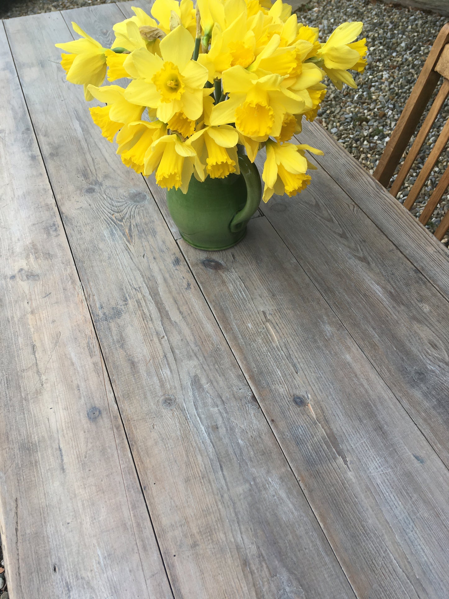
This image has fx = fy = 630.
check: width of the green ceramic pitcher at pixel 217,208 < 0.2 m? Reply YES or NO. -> YES
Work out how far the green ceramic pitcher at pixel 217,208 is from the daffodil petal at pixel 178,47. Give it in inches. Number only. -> 9.5
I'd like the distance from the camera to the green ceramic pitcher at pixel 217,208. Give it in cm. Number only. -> 87.3
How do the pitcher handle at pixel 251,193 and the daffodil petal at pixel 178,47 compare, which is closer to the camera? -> daffodil petal
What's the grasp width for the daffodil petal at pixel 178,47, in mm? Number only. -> 38
